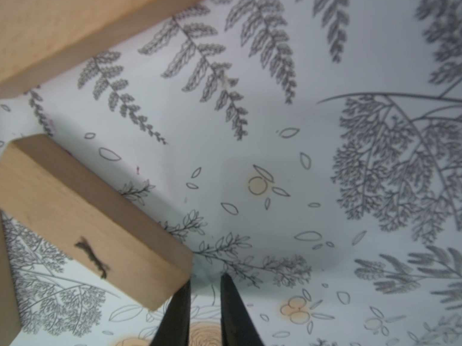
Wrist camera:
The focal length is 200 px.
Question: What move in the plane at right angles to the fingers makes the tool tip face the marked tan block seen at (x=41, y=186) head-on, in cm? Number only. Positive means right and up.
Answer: -5.3, 5.5

